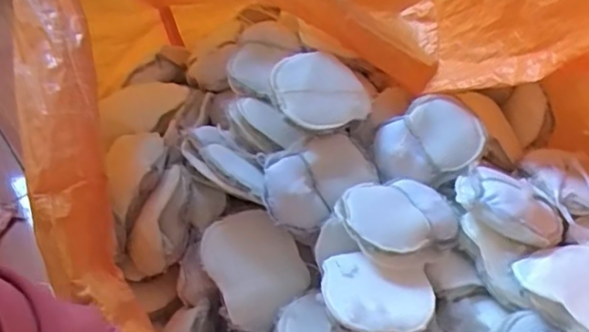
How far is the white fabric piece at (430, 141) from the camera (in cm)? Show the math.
Endpoints: (373, 142), (486, 142)
Real size ~ 18.5 cm
Size in pixels = 486 - 373 = 113 px
Focal length ~ 570 px
Distance = focal length * real size / size in pixels = 570 * 18.5 / 113 = 93.3 cm
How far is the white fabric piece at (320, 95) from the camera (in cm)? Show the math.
Endpoints: (271, 90), (366, 90)
Real size ~ 15.6 cm
Size in pixels = 366 - 271 = 95 px
Distance = focal length * real size / size in pixels = 570 * 15.6 / 95 = 93.6 cm
